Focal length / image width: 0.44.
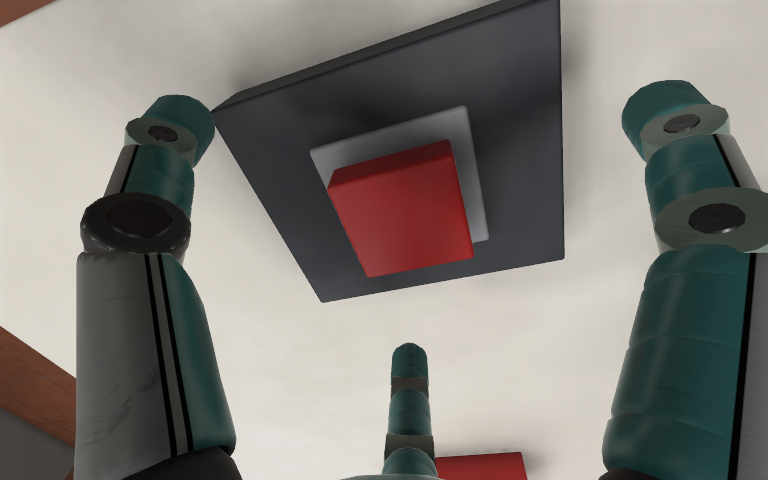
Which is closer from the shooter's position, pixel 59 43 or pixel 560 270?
pixel 59 43

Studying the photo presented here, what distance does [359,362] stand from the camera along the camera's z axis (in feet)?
1.017

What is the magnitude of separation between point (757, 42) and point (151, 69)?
0.272 m

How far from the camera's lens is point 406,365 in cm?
16.9

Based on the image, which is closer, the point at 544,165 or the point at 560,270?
the point at 544,165

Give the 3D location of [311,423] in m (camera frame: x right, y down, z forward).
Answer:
(-0.079, 0.199, 0.384)

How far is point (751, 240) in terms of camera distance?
0.056 m

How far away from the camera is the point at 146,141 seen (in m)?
0.088

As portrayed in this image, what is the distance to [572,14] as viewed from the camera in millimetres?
148

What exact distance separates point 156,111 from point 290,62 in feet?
0.281

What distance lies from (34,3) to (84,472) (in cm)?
121.6

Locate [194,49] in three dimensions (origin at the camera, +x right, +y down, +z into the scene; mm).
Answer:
(-88, -89, 165)

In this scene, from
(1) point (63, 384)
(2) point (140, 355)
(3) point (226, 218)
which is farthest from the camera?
(1) point (63, 384)

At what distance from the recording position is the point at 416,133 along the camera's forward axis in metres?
0.149

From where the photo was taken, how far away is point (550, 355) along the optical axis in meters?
0.288

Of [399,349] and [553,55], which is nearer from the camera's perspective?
[553,55]

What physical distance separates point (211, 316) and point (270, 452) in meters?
0.253

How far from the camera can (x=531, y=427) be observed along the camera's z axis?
36.1 cm

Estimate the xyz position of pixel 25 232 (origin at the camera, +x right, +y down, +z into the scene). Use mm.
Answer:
(-243, -5, 241)

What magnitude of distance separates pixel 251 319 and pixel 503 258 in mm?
200

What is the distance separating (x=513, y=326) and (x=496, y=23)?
21.0cm

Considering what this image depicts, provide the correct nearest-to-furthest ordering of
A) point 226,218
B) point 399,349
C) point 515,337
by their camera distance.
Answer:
point 399,349
point 226,218
point 515,337

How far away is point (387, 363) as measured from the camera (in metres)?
0.308
